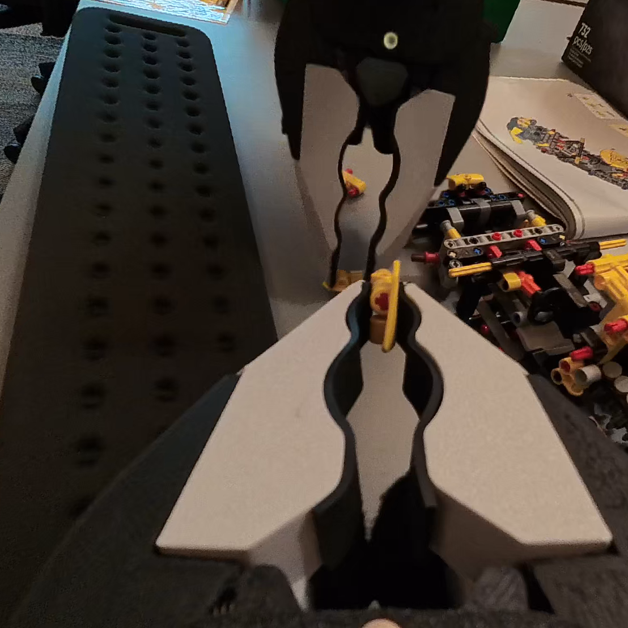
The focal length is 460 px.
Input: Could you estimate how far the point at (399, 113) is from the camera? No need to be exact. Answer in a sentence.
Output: The point at (399, 113) has a depth from the camera of 21cm.
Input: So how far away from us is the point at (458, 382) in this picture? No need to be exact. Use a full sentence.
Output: The distance from the camera to the point at (458, 382) comes out to 9cm.
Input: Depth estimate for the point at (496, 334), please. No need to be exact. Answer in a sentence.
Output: The z-distance from the camera to the point at (496, 334) is 23cm.
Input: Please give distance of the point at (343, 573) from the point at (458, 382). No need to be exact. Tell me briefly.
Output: Straight-line distance, the point at (343, 573) to the point at (458, 382): 11cm.
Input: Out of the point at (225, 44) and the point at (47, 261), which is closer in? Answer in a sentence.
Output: In the depth comparison of the point at (225, 44) and the point at (47, 261), the closer one is the point at (47, 261).
